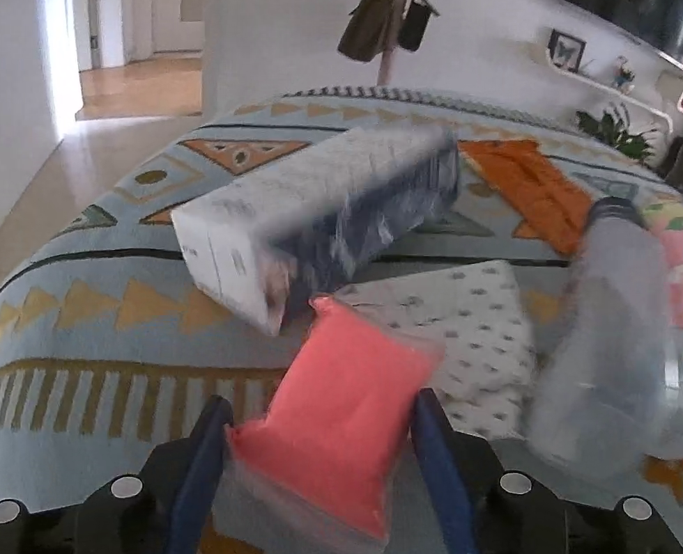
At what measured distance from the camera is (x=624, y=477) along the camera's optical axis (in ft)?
0.442

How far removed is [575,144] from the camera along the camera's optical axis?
361 mm

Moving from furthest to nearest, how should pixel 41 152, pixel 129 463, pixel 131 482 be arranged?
pixel 41 152, pixel 129 463, pixel 131 482

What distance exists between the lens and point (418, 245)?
212 mm

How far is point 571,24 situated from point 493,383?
2.002m

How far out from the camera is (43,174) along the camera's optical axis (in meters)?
1.429

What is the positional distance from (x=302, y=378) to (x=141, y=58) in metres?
3.343

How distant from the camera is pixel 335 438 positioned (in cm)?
10.8

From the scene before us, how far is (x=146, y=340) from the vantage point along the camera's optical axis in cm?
15.1

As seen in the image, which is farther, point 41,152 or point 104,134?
point 104,134

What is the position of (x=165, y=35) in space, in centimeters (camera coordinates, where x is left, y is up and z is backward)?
(123.8, 176.3, -254.7)

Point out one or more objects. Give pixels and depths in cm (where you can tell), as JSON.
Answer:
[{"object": "clear plastic bottle", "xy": [617, 352]}, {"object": "dotted white pack", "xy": [463, 331], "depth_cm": 16.3}, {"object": "patterned rug", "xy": [59, 324], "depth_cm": 14.8}]

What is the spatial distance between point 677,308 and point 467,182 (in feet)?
0.499

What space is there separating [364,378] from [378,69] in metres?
1.709

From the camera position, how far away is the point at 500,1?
1.399 meters

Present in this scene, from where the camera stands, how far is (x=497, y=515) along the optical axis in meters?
0.068

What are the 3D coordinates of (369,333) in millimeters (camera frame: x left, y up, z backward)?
(-8, -16, -126)
